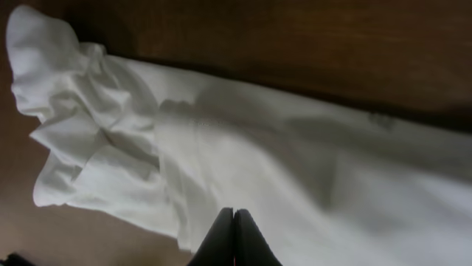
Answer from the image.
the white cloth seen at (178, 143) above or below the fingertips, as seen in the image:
above
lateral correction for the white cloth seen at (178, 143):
left
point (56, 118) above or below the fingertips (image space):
above
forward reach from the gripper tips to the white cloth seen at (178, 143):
8 cm
